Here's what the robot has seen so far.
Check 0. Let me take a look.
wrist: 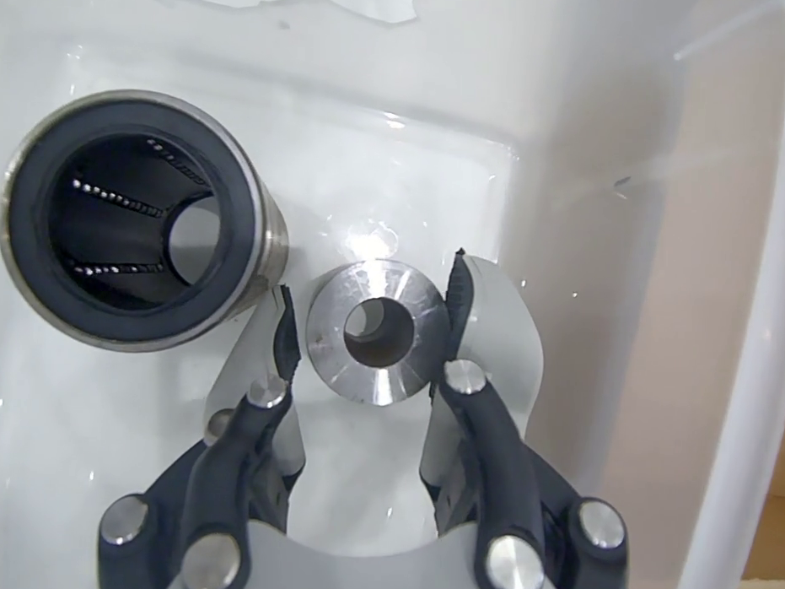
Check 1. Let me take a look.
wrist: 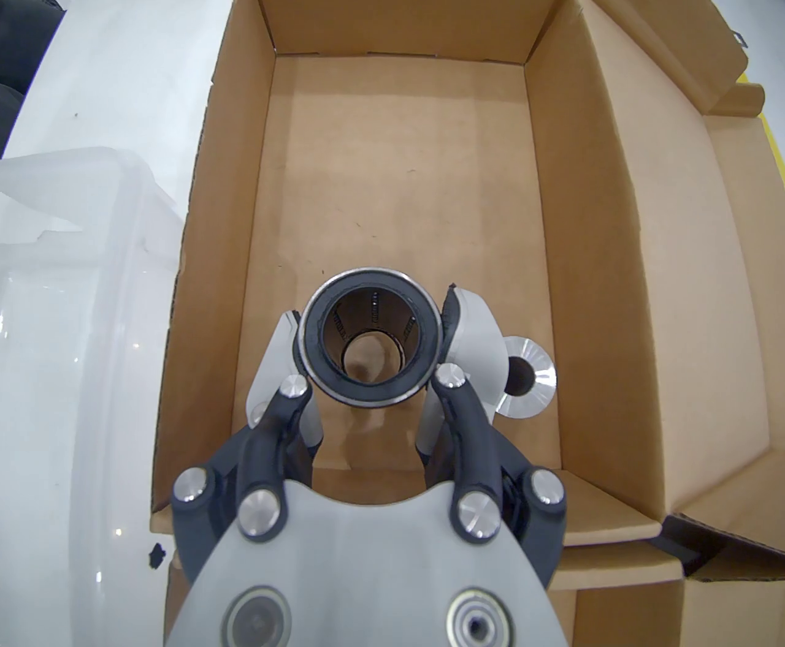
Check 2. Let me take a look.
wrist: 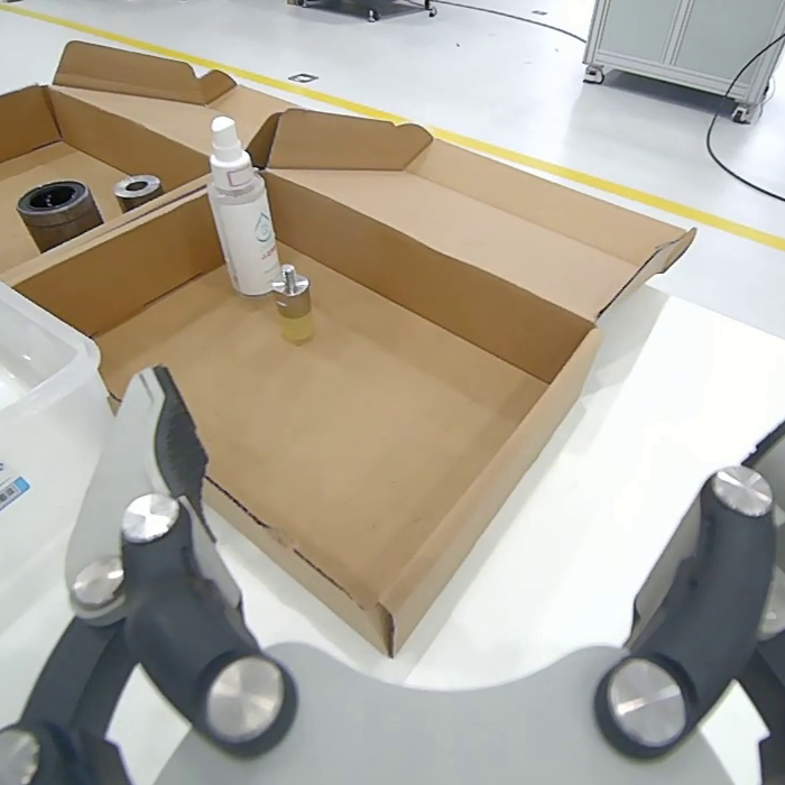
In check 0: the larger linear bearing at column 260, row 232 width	5.1 cm.
